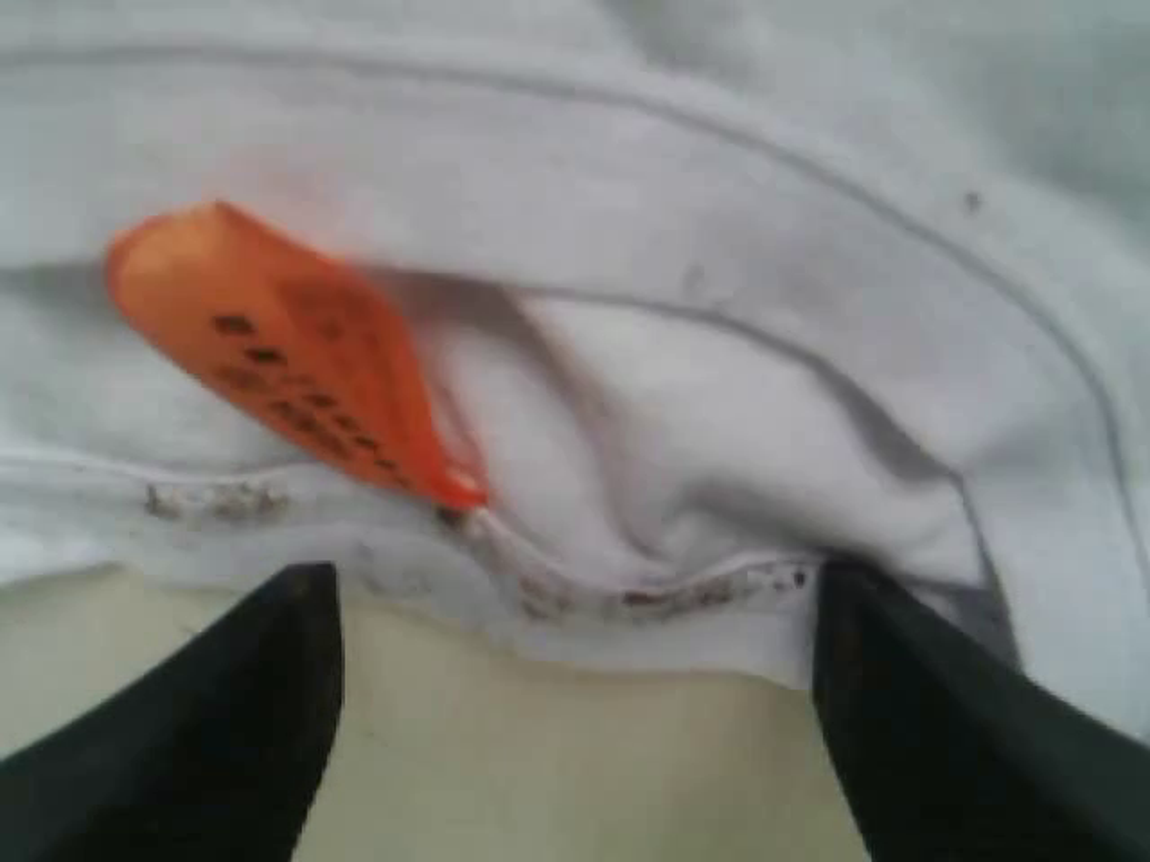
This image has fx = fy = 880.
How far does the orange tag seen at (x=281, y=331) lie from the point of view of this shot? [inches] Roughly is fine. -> Approximately 3 inches.
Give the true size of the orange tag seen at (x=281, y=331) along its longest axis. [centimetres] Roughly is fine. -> Approximately 3 centimetres.
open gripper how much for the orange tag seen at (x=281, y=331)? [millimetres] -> Approximately 15 millimetres.
